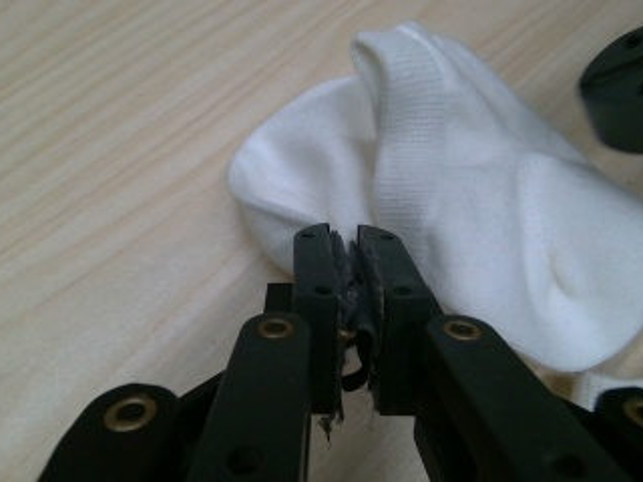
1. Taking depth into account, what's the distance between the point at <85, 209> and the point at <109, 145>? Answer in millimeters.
I'd say 23 mm.
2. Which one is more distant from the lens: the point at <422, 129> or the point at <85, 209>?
The point at <85, 209> is further away.
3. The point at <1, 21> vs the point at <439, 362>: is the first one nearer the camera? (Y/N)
N.
